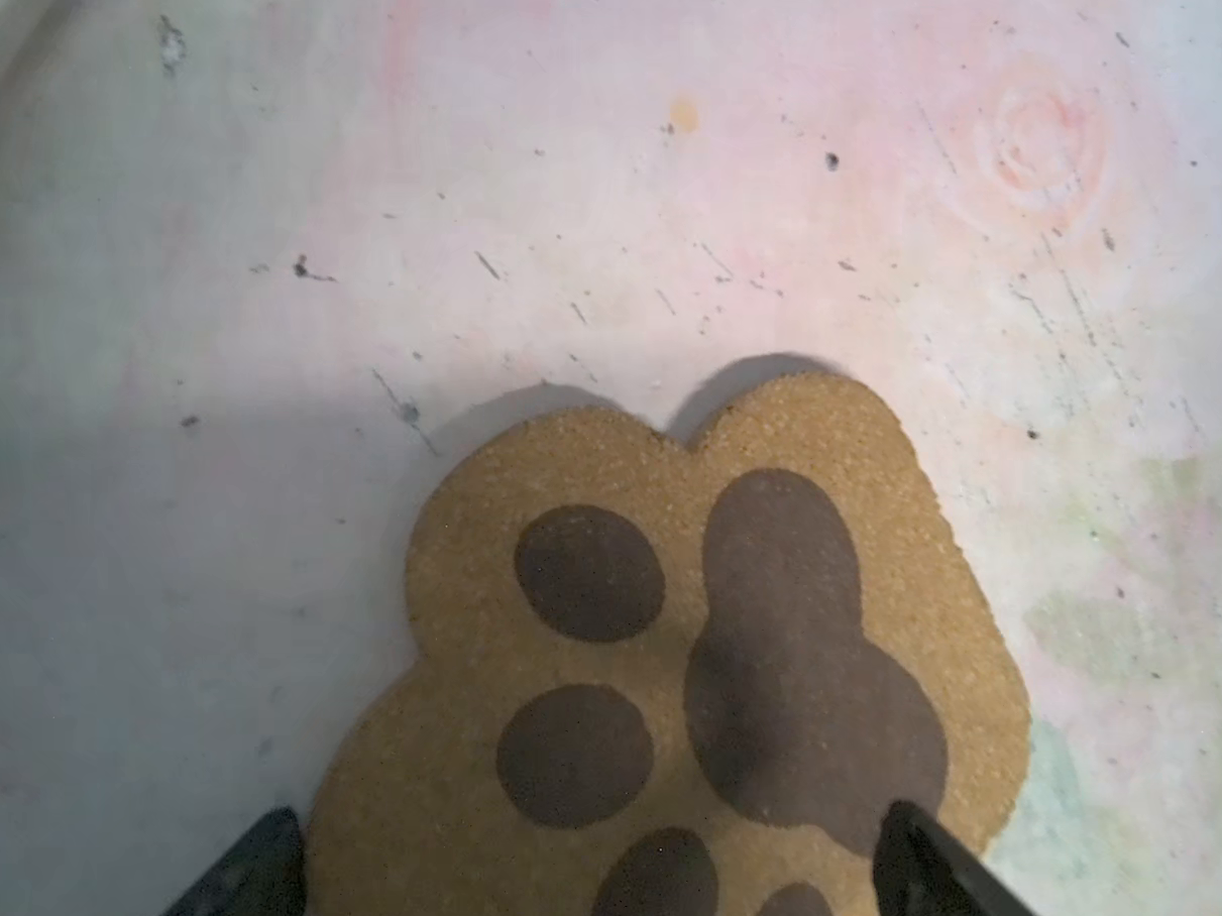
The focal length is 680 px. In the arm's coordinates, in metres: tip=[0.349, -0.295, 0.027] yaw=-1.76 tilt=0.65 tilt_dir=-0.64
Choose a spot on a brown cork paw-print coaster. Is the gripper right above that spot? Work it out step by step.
Brown cork paw-print coaster: pixel (693, 683)
Spot straight below the gripper: (579, 794)
Error right in the image: about 0.019 m
Error up in the image: about 0.014 m
Image right, in the arm's axes = (cos(yaw), sin(yaw)) = (cos(-1.76), sin(-1.76)) = (-0.188, -0.982)
Image up, in the arm's axes = (-sin(yaw), cos(yaw)) = (0.982, -0.188)
Move = error right * image right + error up * image up = 0.019 * (-0.188, -0.982) + 0.014 * (0.982, -0.188) = (0.010, -0.021) m
New position = tip + move = (0.349, -0.295) + (0.010, -0.021) = (0.359, -0.316) m
Distance to move = sqrt(0.010^2 + (-0.021)^2) = 0.023 m
Lined up (within 0.02 m)? 0.023 >= 0.02, so no
